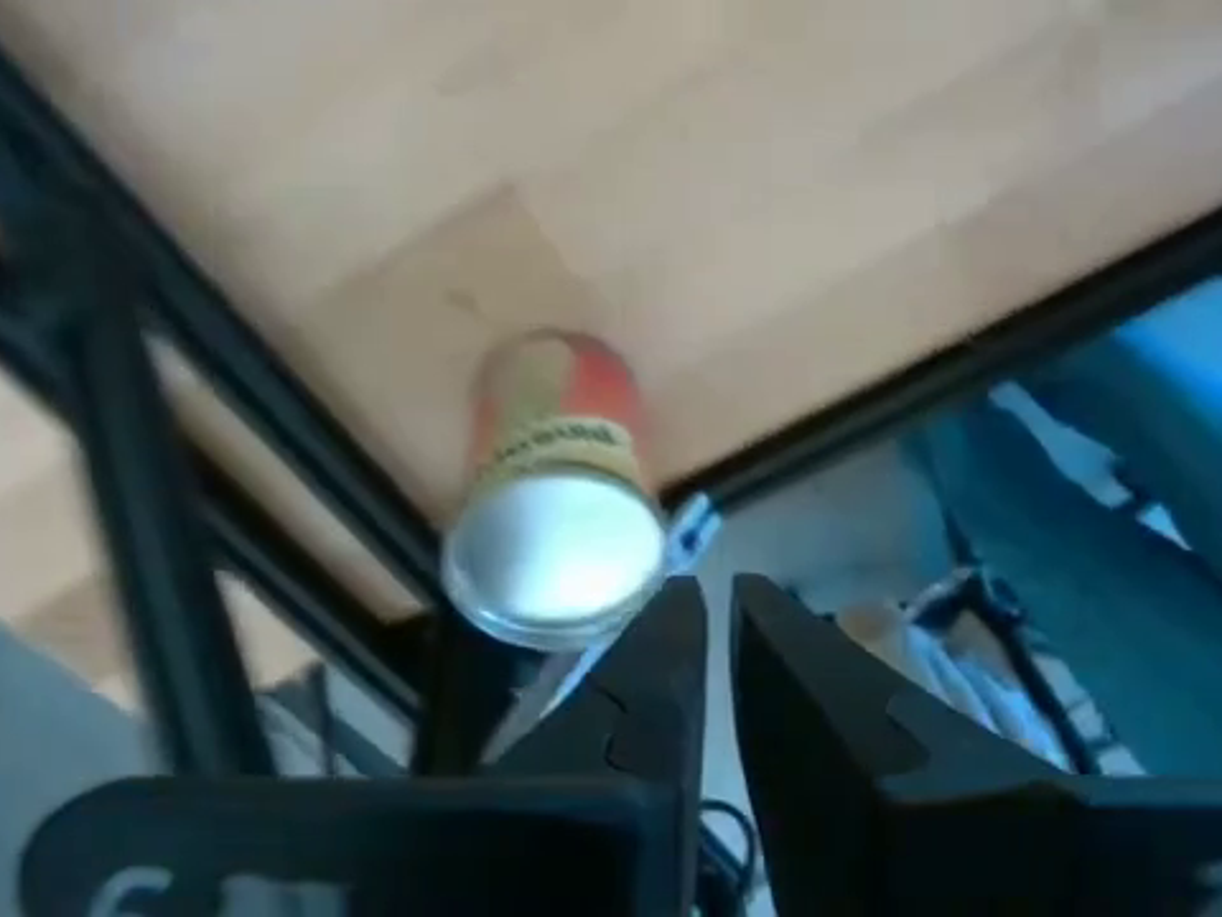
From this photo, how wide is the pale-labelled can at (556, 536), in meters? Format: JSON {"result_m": 0.057}
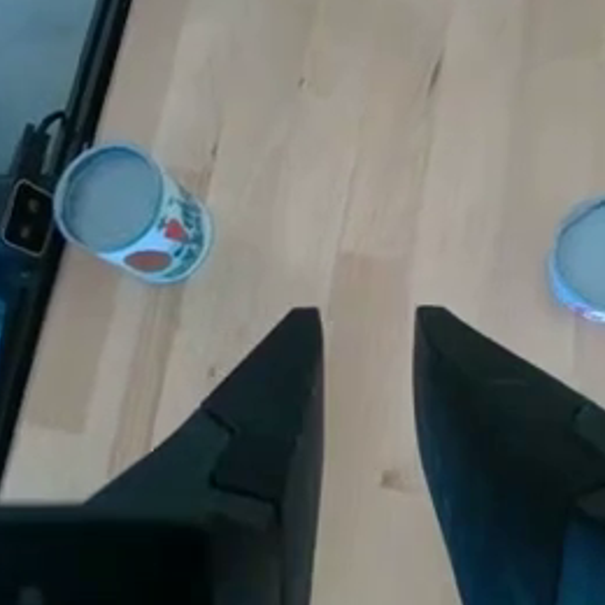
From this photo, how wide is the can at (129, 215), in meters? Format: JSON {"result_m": 0.060}
